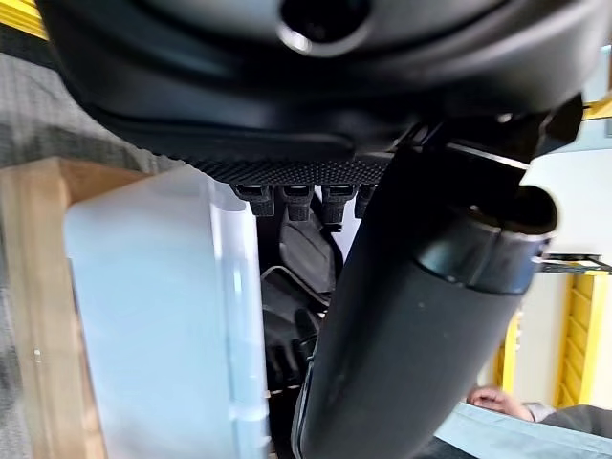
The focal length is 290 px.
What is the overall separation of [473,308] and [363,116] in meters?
0.046

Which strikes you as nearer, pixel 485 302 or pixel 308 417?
pixel 485 302

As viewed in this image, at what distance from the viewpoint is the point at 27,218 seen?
418 millimetres

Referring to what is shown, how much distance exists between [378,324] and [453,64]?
0.175 feet

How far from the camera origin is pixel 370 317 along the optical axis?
70mm

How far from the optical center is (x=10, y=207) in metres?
0.424

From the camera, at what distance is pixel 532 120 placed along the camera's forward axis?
0.166ft

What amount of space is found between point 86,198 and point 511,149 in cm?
49.1

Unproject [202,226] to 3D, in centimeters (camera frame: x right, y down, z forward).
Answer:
(-10.3, -1.2, 25.4)

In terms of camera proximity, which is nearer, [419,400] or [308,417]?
[419,400]

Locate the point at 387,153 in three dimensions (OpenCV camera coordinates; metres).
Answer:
(0.017, -0.021, 0.071)

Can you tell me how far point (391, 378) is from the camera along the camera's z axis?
0.240 ft

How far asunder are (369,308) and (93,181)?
0.472 m

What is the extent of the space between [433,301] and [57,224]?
50.7 centimetres

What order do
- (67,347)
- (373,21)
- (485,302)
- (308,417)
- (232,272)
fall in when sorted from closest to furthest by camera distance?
(373,21), (485,302), (308,417), (232,272), (67,347)

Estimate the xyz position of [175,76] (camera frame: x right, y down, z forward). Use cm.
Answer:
(-2.3, -2.7, 4.7)

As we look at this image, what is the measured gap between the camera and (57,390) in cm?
43.2

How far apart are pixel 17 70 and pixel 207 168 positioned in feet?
2.010

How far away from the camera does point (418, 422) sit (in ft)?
0.259

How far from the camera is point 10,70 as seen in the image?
43.1cm

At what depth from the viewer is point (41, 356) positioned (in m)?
0.440

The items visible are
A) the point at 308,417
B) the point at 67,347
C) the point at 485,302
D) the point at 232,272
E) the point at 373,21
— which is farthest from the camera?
the point at 67,347

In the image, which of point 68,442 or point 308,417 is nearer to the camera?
point 308,417
